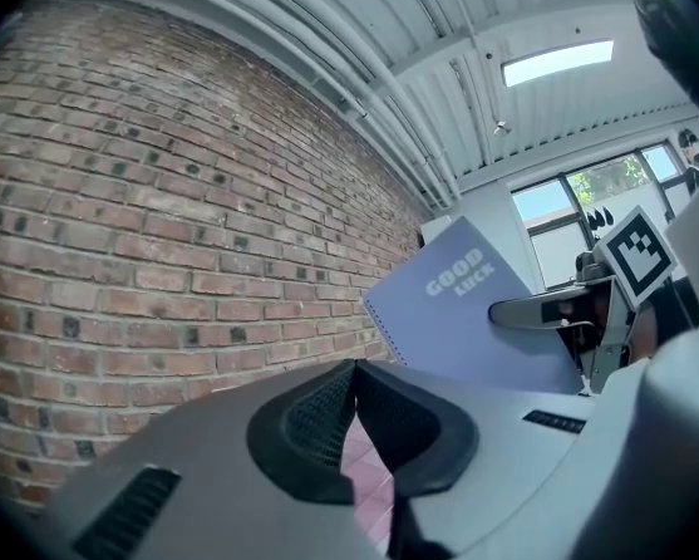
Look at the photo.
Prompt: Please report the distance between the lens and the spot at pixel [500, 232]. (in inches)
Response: 81.0

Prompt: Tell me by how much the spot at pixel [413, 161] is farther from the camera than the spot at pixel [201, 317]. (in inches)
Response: 51.0

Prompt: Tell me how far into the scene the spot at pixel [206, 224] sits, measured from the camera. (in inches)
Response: 15.5

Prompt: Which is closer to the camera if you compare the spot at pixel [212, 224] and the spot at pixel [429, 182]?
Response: spot at pixel [212, 224]

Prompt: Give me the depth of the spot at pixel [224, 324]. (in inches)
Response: 15.4

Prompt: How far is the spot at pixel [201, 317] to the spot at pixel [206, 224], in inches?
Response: 8.8

